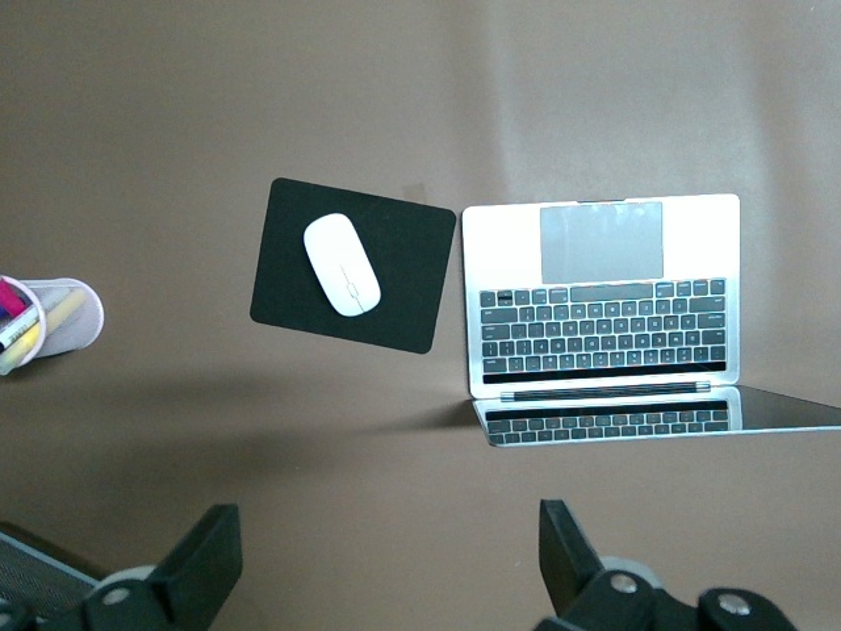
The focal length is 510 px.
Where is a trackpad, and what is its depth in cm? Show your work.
Pixel: (591, 242)
Edges: (542, 245), (661, 240)
Size in the image = √((661 - 542)² + (245 - 240)²) = 119 px
Actual size ≈ 13.1 cm
Distance = focal length · actual size / size in the image = 510 · 13.1 / 119 = 56.1 cm
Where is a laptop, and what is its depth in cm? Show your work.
Pixel: (602, 303)
Edges: (466, 327), (738, 314)
Size in the image = √((738 - 466)² + (327 - 314)²) = 272 px
Actual size ≈ 30.2 cm
Distance = focal length · actual size / size in the image = 510 · 30.2 / 272 = 56.6 cm
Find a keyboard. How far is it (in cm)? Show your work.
Pixel: (618, 329)
Edges: (481, 337), (726, 323)
Size in the image = √((726 - 481)² + (337 - 323)²) = 245 px
Actual size ≈ 27.4 cm
Distance = focal length · actual size / size in the image = 510 · 27.4 / 245 = 57.0 cm
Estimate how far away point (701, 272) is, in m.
0.56
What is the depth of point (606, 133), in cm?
55.0
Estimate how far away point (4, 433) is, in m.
0.58
